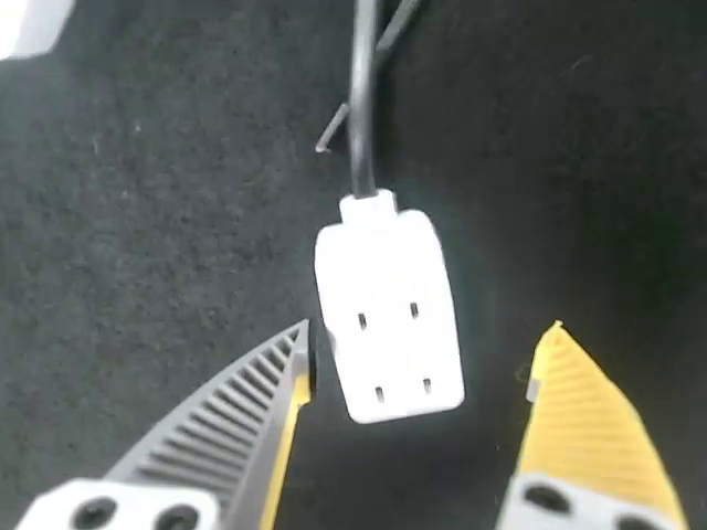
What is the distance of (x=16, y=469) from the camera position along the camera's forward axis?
164 millimetres

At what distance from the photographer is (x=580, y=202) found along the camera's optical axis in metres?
0.126

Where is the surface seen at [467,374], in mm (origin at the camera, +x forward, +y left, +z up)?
(147, -37, -34)

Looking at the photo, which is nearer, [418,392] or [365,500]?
[418,392]

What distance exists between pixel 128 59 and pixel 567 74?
0.098 meters

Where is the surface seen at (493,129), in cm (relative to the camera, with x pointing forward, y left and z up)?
(11.8, -3.6, 3.0)

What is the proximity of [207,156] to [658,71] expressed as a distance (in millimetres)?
105

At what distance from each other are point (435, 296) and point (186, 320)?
2.82 inches

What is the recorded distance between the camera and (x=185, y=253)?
0.131 m

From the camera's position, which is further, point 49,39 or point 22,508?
point 22,508

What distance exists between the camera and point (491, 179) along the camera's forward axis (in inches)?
4.85

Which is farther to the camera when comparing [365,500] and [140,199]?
[365,500]

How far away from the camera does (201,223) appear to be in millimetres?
128

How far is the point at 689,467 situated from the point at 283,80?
17.2 centimetres

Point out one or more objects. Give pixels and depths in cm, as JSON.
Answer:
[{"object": "white outlet block", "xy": [390, 320], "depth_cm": 10.8}]

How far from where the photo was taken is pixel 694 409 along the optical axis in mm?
152

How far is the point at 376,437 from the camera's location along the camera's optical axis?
15.7 cm

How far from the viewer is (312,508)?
0.558 feet
